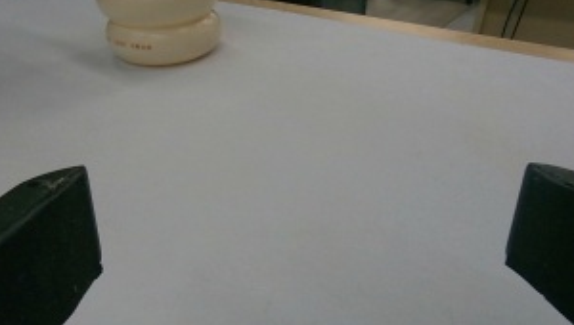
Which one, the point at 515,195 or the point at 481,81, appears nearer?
the point at 515,195

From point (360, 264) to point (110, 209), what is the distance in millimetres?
127

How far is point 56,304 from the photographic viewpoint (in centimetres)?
7.2

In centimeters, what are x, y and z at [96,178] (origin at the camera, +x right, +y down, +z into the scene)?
(-10.7, 0.9, 22.9)

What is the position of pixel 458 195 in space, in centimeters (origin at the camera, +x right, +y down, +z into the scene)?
(8.6, 1.7, 21.2)

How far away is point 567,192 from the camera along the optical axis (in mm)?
78

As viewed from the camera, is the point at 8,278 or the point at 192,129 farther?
the point at 192,129

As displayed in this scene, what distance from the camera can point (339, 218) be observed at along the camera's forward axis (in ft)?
0.657

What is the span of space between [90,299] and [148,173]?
0.284 ft

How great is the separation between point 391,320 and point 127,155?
0.177 metres

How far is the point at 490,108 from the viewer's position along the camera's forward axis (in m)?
0.289

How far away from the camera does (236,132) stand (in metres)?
0.269

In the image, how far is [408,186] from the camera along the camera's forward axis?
22.0cm

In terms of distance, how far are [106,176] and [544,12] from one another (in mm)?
1473

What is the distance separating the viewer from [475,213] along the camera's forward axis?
20.2cm

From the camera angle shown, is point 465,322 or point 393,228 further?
point 393,228

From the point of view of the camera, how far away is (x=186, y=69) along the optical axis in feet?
1.167

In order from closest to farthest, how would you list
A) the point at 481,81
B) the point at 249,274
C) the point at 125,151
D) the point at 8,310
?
the point at 8,310, the point at 249,274, the point at 125,151, the point at 481,81

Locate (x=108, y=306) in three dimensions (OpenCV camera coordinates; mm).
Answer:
(-71, 57, 159)

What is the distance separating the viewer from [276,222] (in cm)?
19.8

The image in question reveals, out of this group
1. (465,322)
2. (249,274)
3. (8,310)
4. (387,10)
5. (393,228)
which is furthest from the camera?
(387,10)

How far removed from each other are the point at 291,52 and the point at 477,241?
25.5cm

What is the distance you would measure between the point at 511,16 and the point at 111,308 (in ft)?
5.038
